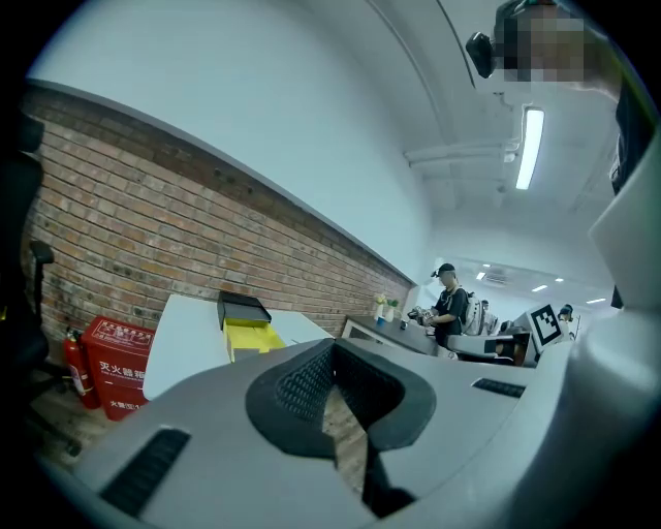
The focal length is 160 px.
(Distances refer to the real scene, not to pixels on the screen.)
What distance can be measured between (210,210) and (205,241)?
15.1 cm

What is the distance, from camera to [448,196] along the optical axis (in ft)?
7.71

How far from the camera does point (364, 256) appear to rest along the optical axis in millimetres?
1533

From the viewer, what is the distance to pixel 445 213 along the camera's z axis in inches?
107.34

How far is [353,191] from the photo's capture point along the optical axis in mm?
1089

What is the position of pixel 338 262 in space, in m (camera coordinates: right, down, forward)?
(0.061, -0.004, 1.294)

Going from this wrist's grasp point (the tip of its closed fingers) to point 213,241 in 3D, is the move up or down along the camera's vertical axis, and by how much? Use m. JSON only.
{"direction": "up", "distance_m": 0.162}

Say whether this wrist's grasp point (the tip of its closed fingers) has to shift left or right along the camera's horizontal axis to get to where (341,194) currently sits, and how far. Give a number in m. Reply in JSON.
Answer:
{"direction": "right", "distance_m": 0.063}

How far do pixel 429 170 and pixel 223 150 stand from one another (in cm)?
269.9

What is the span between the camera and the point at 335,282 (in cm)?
130.5

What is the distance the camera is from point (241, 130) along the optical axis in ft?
1.69

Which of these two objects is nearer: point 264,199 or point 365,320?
point 264,199

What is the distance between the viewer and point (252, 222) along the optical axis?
2.545 ft

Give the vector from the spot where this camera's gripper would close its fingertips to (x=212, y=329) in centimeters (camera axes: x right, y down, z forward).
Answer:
(-44.7, 19.0, 36.2)

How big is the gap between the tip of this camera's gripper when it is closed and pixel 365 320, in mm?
1509

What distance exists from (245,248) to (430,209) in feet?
10.52

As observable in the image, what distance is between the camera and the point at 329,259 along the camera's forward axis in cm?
122.0

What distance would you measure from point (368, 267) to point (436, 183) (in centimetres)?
206.2

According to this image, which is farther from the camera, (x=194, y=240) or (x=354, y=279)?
(x=354, y=279)

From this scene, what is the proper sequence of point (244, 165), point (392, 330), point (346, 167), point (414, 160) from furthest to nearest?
point (414, 160) > point (392, 330) > point (346, 167) > point (244, 165)

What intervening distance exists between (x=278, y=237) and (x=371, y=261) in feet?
3.52

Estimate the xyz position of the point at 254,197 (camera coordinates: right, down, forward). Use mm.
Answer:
(-410, -353, 755)

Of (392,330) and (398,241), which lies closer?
(392,330)

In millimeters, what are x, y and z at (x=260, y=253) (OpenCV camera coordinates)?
(-396, -55, 837)

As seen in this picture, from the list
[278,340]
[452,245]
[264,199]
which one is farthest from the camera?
[452,245]

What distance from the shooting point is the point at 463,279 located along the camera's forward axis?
2937 mm

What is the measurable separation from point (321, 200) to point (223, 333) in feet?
2.73
